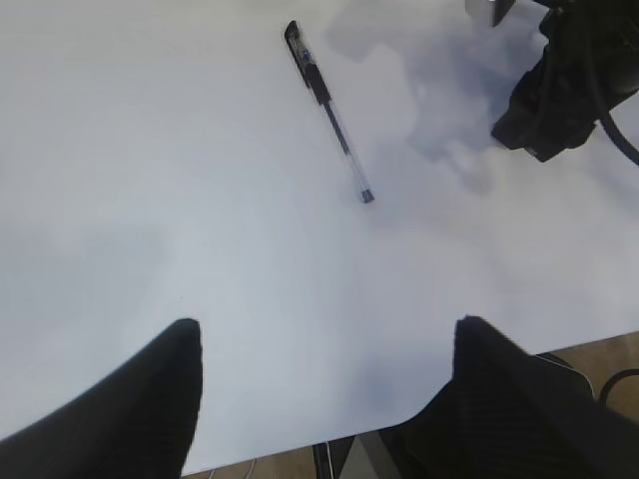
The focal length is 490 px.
How far does the hand have to reach forward to get level with the pen at column 303, row 57 (meters)?
Answer:
Roughly 0.293 m.
How do I reposition the tool tip sideways and up or down so it's aimed at the pen at column 303, row 57 (meters)?
Answer:
0.017 m to the left and 0.056 m up in the gripper frame.
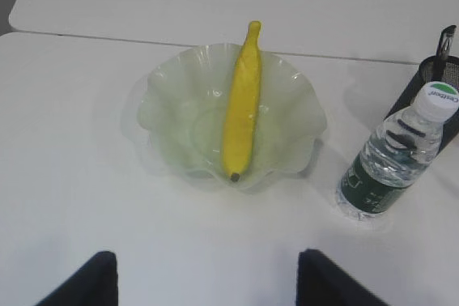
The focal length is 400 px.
How far does the hand have to reach forward to get level with the bottle at column 402, row 146 (meters)?
Answer:
Roughly 0.242 m.
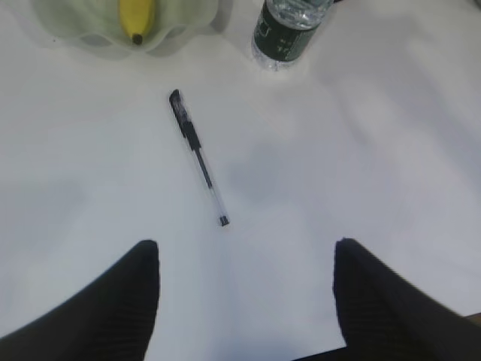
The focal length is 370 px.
How far does the hand have to reach forward to get level with the pen at column 186, row 125 (meters)?
Answer:
Roughly 0.268 m.
